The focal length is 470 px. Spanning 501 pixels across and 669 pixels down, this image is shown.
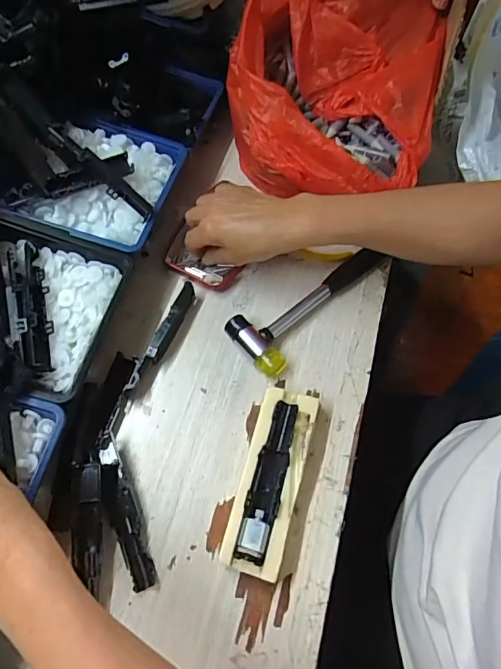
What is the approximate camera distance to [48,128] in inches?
16.50

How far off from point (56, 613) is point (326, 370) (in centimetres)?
27.1

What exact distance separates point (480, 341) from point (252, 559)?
576 millimetres

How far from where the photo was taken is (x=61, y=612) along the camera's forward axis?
0.25 metres

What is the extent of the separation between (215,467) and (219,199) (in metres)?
0.23

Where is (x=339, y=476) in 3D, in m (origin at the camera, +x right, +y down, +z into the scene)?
(0.071, 0.113, 0.390)

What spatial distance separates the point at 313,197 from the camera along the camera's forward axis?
398 mm

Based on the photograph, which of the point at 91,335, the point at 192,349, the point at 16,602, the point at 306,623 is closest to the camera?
the point at 16,602

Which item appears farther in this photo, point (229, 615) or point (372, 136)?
point (372, 136)

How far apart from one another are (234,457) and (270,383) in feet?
0.23

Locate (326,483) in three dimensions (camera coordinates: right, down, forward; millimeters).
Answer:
(61, 118, 388)

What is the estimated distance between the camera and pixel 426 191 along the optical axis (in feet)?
1.29

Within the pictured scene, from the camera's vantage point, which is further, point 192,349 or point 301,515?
point 192,349

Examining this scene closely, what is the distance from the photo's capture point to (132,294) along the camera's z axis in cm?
46.6

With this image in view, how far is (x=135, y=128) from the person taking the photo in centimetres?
47.3

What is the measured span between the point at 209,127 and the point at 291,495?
41.3 centimetres

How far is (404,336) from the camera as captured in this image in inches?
33.13

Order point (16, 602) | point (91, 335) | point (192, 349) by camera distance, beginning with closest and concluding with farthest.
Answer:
point (16, 602), point (91, 335), point (192, 349)

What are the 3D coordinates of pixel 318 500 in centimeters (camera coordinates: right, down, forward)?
(5.3, 13.0, 38.3)

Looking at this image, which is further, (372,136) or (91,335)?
(372,136)

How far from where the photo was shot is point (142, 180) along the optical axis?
458 mm

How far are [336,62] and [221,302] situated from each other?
11.23 inches

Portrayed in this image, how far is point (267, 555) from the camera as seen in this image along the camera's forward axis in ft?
1.14
